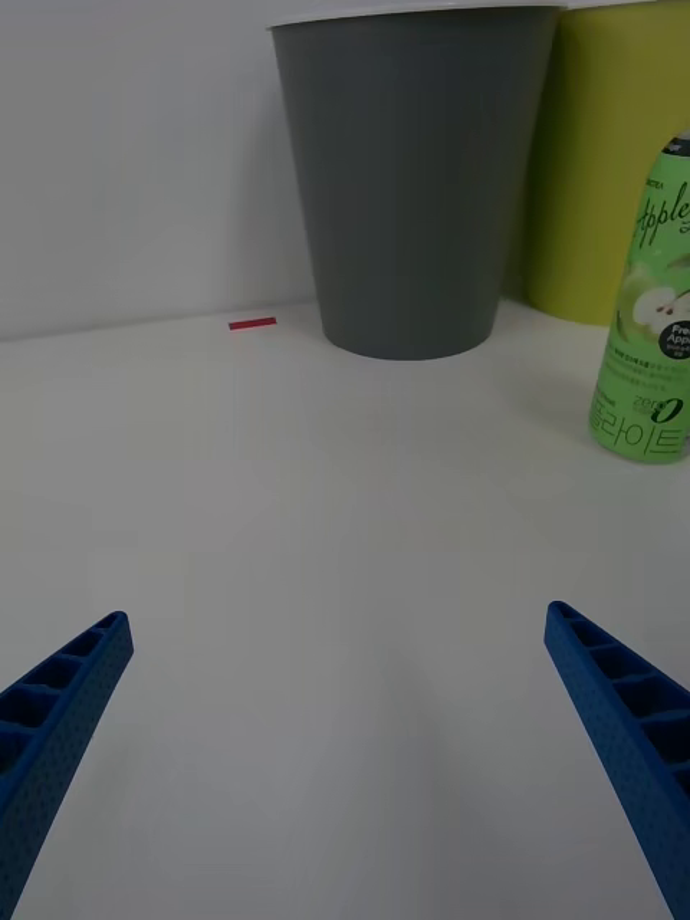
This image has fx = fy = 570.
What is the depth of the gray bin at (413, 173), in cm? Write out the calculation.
Real size ≈ 22.8 cm
Edge pixels: (415, 10), (434, 358)
Size in the image = √((434 - 415)² + (358 - 10)²) = 349 px
Depth = focal length · real size / size in the image = 570 · 22.8 / 349 = 37.2 cm
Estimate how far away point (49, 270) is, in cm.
52.1
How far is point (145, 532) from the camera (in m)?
0.31
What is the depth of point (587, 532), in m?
0.29
